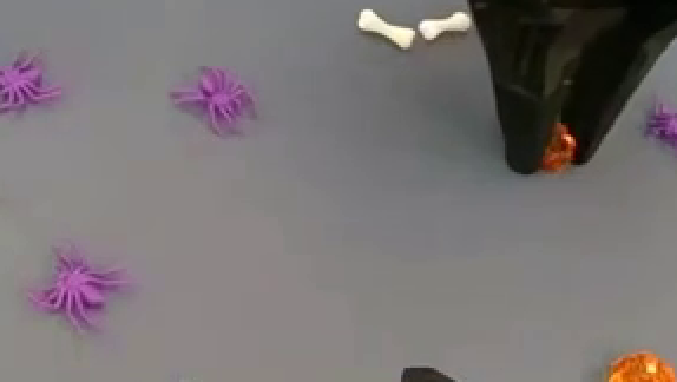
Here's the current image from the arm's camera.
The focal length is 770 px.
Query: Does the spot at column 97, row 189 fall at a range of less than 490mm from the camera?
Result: yes
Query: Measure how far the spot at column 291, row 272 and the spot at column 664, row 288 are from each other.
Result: about 149mm
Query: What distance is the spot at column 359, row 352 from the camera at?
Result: about 251mm
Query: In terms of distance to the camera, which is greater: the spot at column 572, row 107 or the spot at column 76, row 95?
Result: the spot at column 572, row 107
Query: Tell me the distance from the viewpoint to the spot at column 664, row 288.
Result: about 312mm
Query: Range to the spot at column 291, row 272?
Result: about 260mm
